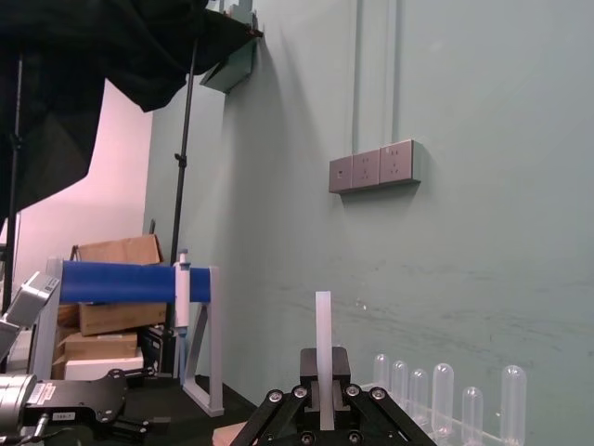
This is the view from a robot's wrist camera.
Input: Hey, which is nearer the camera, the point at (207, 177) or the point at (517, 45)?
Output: the point at (517, 45)
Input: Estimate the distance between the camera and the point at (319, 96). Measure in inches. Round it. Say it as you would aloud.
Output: forty-three inches
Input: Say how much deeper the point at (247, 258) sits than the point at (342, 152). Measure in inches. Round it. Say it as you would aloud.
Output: fourteen inches
